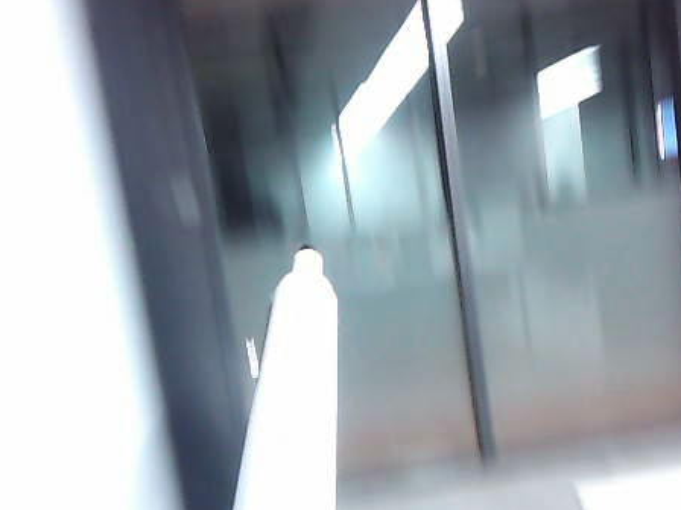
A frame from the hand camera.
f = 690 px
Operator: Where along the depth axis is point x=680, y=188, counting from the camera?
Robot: 248.5 cm
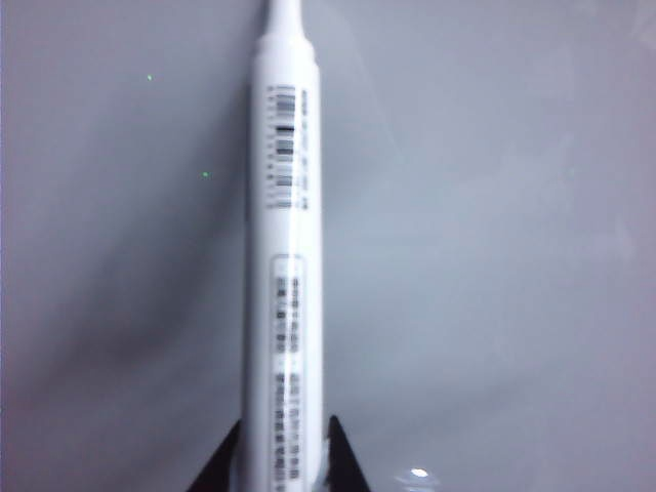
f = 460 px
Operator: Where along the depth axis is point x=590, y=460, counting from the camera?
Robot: 17.7 cm
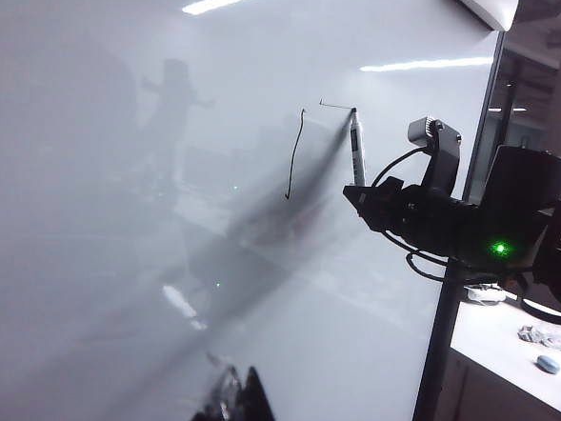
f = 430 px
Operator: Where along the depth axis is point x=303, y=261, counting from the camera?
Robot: 52.4 cm
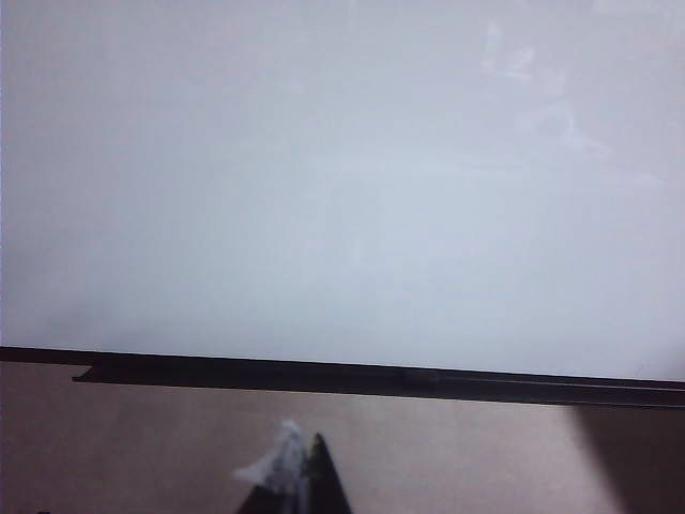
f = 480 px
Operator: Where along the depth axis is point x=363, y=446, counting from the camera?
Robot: 39.0 cm
